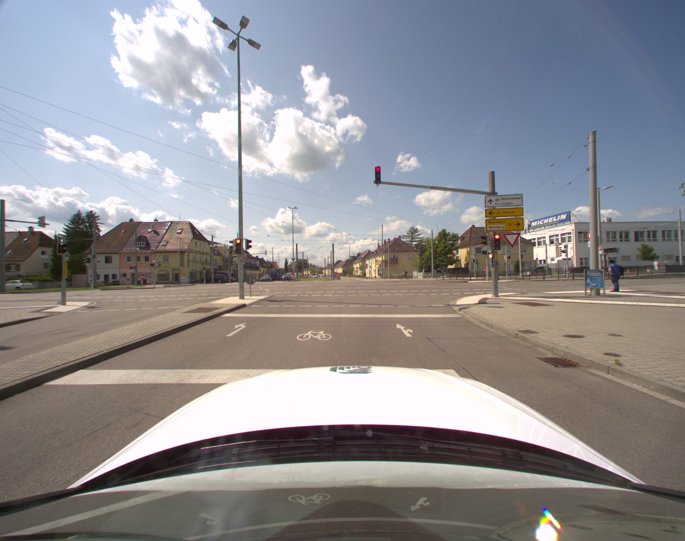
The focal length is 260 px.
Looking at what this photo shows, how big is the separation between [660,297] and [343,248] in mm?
36268

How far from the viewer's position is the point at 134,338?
5.28m

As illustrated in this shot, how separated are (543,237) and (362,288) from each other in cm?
5879

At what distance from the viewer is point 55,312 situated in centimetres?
1075

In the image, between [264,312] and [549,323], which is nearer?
[549,323]

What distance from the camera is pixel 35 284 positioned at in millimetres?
35639

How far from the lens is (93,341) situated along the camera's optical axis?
16.7 ft

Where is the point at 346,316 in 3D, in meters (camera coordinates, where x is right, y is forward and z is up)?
(-0.04, 8.42, -1.54)

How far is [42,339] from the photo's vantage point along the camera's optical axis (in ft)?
20.2

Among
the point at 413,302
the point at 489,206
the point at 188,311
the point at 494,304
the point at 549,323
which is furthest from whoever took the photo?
the point at 489,206

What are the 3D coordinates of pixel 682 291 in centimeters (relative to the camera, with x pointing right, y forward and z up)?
(1673, 1279, -110)

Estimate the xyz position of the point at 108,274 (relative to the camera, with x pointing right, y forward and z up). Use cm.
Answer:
(-4455, 4778, -106)

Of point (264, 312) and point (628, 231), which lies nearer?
point (264, 312)

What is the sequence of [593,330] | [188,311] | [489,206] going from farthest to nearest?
[489,206], [188,311], [593,330]

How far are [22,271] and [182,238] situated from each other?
2843 centimetres

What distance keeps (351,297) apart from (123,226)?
60837mm

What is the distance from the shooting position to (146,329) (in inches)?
241

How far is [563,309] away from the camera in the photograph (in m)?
8.43

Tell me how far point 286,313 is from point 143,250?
53.7 meters

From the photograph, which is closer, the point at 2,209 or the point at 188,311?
the point at 188,311

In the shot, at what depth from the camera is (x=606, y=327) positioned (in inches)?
230

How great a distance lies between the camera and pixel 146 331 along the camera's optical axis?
5871 millimetres

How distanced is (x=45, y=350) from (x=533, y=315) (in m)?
11.8
